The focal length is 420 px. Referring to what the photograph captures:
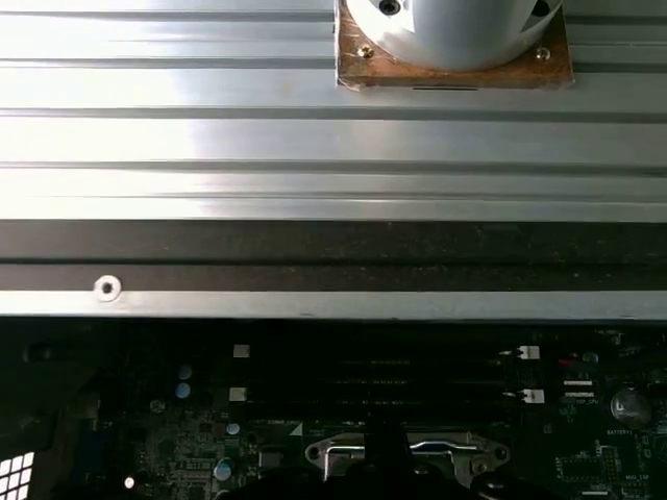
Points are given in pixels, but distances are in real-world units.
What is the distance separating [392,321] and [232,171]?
21.6 centimetres

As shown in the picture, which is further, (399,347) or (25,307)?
(399,347)

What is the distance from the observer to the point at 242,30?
0.294m

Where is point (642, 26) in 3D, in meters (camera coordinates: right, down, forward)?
(0.222, -0.163, 0.295)

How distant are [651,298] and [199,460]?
20.6cm

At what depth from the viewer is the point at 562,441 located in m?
0.209

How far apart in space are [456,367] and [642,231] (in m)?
0.151

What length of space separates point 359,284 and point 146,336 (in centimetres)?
18.3

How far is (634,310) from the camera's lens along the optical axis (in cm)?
7.7

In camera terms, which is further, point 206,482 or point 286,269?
point 206,482

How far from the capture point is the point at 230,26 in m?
0.294

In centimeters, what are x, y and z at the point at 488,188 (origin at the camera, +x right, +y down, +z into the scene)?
(10.0, -4.3, 26.8)

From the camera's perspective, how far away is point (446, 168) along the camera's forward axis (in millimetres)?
271

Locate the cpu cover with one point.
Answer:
[460, 450]

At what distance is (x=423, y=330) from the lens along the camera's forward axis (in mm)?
221

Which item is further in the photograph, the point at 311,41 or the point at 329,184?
the point at 311,41

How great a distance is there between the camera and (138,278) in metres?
0.078

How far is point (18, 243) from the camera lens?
7.9 centimetres
